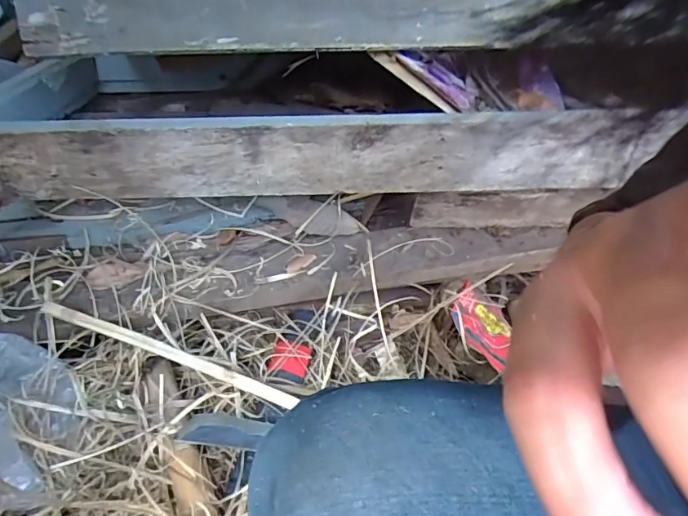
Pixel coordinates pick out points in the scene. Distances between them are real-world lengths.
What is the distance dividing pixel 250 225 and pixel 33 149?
0.363 metres

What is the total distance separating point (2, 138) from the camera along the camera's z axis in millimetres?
618

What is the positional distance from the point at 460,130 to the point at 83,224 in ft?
2.177

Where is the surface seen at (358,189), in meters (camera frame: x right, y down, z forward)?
(0.022, -0.105, 0.710)

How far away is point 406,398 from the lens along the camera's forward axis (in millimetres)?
248

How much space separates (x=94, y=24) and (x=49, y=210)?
1.268 ft

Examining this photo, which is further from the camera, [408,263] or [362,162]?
[408,263]

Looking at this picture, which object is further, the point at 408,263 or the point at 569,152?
the point at 408,263

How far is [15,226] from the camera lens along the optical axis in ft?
2.722

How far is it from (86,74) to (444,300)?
888 mm

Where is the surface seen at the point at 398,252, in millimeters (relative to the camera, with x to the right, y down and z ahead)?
(96, -9, 831)

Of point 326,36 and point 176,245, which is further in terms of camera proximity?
point 176,245

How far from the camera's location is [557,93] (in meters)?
0.999

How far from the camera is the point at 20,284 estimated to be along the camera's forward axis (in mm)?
742

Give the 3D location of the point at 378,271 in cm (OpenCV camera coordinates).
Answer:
(5.7, 2.3, 79.2)

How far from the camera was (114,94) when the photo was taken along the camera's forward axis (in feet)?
3.727

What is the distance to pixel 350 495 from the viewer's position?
0.679 feet

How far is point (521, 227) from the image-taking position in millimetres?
893

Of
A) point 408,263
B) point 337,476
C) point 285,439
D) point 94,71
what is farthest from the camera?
point 94,71

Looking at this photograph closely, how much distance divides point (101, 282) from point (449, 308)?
576 mm

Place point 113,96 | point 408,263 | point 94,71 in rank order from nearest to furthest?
point 408,263 < point 94,71 < point 113,96

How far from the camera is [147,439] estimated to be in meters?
0.607

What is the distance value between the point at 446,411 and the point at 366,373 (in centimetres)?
52.9
